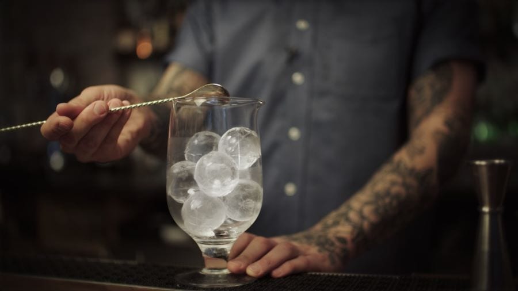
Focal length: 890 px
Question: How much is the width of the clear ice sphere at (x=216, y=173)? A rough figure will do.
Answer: 0.04 m

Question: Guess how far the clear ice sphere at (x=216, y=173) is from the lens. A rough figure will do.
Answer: 0.89 m

